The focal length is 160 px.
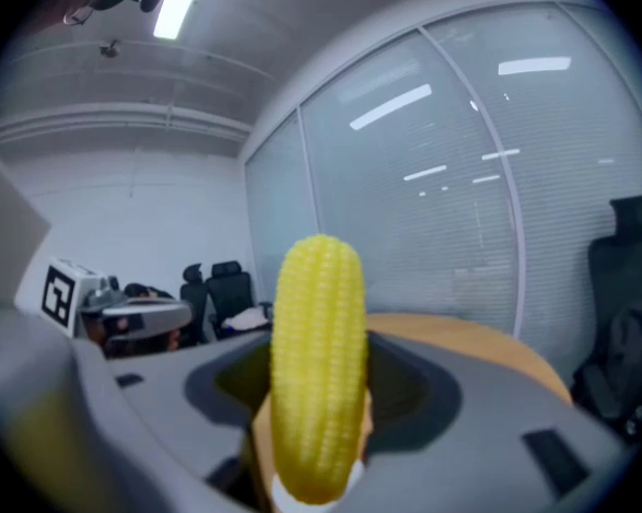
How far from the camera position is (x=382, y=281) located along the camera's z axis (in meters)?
0.866

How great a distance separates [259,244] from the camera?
1765 mm

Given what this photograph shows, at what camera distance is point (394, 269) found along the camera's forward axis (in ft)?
2.664

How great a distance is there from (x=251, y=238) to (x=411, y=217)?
175.4cm

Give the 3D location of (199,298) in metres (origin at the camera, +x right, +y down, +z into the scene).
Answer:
(-1.042, 0.362, 1.206)

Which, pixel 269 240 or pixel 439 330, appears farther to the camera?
pixel 269 240

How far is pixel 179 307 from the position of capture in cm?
13.9

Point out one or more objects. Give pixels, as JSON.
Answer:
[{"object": "corn cob", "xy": [317, 377]}]

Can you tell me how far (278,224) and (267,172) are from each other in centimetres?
57.0

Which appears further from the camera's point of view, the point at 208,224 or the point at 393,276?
the point at 208,224

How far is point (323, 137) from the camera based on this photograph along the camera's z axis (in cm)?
98.9

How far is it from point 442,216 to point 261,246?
1.618 metres

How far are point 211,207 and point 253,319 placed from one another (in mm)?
1363

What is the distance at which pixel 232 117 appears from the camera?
172.5cm

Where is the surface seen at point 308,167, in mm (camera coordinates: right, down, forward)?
(-86, -644, 1108)

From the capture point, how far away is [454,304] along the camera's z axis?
621mm

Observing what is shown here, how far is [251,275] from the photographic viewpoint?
191.0 centimetres
